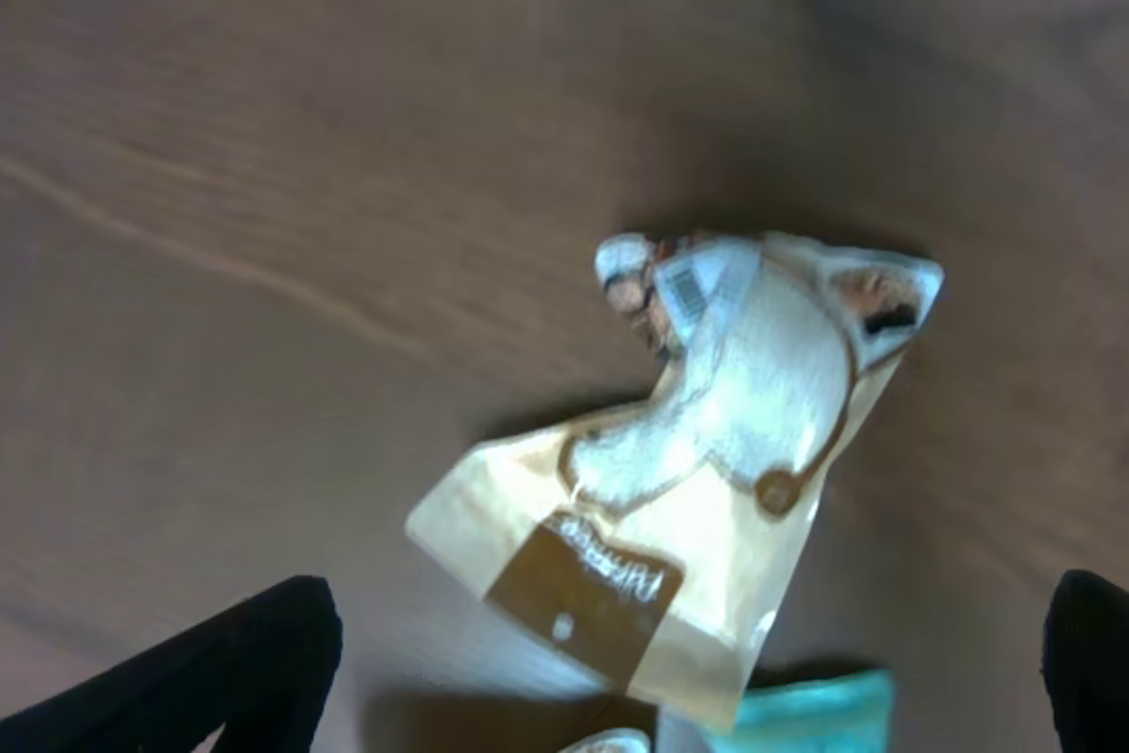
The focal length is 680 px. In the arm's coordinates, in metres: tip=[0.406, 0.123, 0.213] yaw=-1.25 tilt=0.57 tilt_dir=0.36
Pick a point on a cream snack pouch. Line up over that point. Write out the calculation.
Cream snack pouch: pixel (617, 521)
Where the gripper would land: (666, 507)
Gap right in the image ≈ -0.020 m
Gap up in the image ≈ -0.006 m
Image right, in the arm's axes = (cos(yaw), sin(yaw)) = (cos(-1.25), sin(-1.25)) = (0.315, -0.949)
Image up, in the arm's axes = (-sin(yaw), cos(yaw)) = (0.949, 0.315)
Move = gap right · image right + gap up · image up = -0.020 · (0.315, -0.949) + (-0.006) · (0.949, 0.315) = (-0.012, 0.017) m
New position = tip + move = (0.406, 0.123) + (-0.012, 0.017) = (0.394, 0.140) m
Distance to move = √((-0.012)² + 0.017²) = 0.021 m
Lined up to begin with (within 0.02 m)? 0.021 ≥ 0.02, so no
